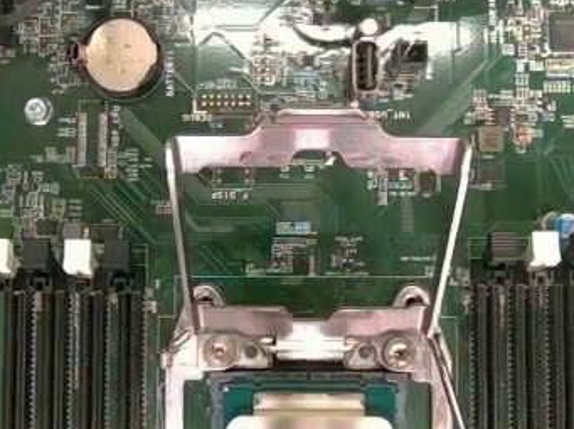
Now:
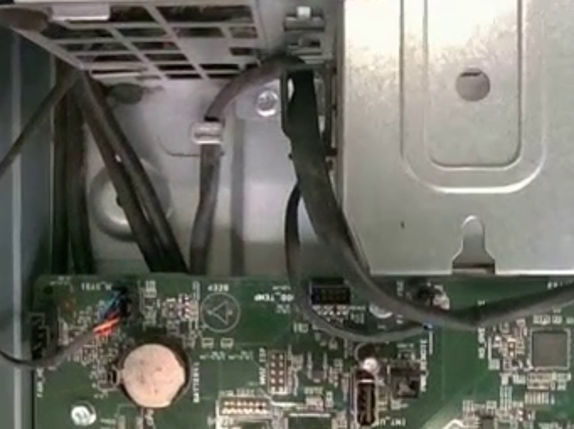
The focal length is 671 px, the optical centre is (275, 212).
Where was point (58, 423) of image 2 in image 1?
[8, 122]
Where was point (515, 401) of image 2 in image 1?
[533, 89]
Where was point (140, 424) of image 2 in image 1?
[104, 123]
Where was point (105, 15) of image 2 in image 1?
out of view
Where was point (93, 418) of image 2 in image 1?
[50, 115]
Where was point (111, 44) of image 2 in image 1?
out of view
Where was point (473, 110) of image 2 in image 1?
out of view
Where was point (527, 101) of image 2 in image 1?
out of view
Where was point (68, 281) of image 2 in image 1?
out of view
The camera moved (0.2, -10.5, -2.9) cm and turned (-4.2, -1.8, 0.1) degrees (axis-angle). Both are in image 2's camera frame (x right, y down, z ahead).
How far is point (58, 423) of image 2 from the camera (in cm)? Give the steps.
In image 1: (8, 122)
Lens distortion: small
With the camera's turn undone = (8, 122) rotated by (4.2, 1.8, -0.1) degrees = (29, 73)
Shift in y = 73 - 423 = -350 px
Pixels from centre = 73 - 212 = -139 px
Depth = (focal length · move down - pixels from centre · move ahead) / shift = (671 · (-10.5) - (-139) · (-2.9)) / (-350) = (-7045.5 - 403.1) / (-350) = -7448.6 / (-350) = 21.3 cm
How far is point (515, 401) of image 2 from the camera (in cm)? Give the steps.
In image 1: (533, 89)
Lens distortion: small
With the camera's turn undone = (533, 89) rotated by (4.2, 1.8, -0.1) degrees = (562, 35)
Shift in y = 35 - 401 = -366 px
Pixels from centre = 35 - 212 = -177 px
Depth = (focal length · move down - pixels from centre · move ahead) / shift = (671 · (-10.5) - (-177) · (-2.9)) / (-366) = (-7045.5 - 513.3) / (-366) = -7558.8 / (-366) = 20.7 cm
